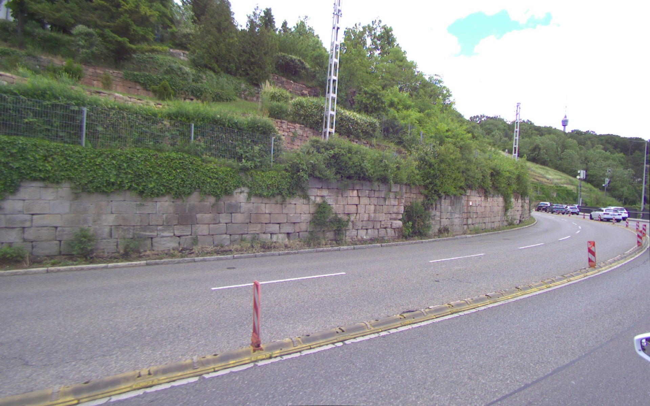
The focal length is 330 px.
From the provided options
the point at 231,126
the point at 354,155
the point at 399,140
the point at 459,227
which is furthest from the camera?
the point at 399,140

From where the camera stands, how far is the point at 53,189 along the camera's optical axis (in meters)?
7.78

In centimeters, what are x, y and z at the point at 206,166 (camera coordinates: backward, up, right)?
(-953, 107, -347)

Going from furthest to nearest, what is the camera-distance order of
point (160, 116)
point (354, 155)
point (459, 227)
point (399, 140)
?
1. point (399, 140)
2. point (459, 227)
3. point (354, 155)
4. point (160, 116)

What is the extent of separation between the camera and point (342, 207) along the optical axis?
40.3 feet

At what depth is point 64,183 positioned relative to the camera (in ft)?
25.9

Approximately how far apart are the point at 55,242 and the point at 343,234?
27.2 feet

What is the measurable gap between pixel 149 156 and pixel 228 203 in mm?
2387

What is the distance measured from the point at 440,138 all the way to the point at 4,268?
17019 mm

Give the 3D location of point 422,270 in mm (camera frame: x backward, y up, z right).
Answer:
(-7861, -1482, 2234)

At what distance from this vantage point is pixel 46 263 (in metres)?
7.50

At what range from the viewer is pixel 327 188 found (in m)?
12.0

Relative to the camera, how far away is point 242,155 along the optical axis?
10.4 metres

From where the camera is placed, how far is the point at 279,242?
10613 mm

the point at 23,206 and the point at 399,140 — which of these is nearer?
the point at 23,206

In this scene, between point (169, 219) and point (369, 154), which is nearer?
point (169, 219)

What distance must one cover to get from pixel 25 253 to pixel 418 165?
1456 centimetres

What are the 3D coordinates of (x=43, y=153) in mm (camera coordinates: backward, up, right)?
(-7692, 1158, -6551)

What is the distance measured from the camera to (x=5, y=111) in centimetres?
778

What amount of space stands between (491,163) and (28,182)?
2078 cm

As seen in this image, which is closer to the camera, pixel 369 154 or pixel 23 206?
pixel 23 206

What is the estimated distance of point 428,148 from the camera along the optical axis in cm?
1630

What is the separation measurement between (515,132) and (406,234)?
18428 millimetres
